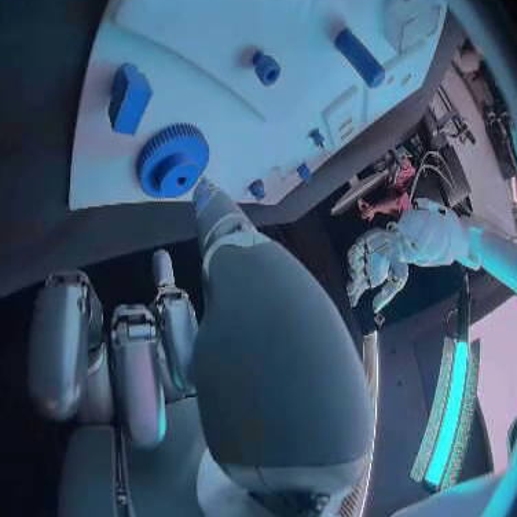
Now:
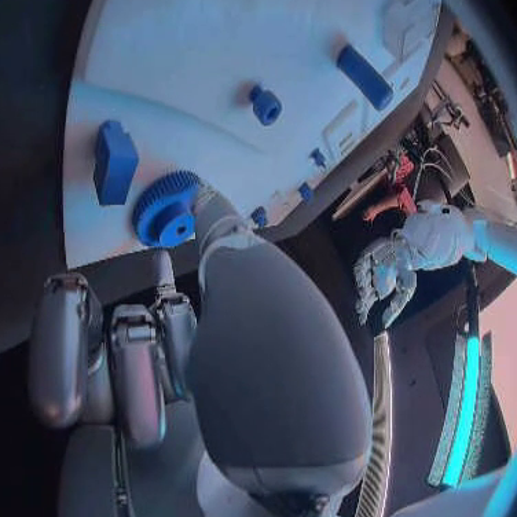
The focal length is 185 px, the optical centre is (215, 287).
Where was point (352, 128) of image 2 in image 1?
[352, 114]
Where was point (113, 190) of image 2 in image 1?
[125, 121]
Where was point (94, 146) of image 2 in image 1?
[111, 85]
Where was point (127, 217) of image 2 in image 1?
[132, 162]
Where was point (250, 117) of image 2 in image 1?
[253, 78]
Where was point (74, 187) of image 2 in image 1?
[88, 121]
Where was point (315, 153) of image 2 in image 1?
[314, 133]
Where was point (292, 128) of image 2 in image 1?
[292, 99]
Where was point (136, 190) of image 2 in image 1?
[144, 132]
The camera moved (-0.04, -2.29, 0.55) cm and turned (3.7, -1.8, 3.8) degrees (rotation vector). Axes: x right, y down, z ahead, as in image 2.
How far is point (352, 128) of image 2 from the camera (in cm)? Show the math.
In image 1: (352, 114)
Lens distortion: too large to triangulate
Depth ≈ 16.6 cm
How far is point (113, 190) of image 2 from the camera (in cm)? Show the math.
In image 1: (125, 121)
Lens distortion: too large to triangulate
Depth ≈ 6.5 cm
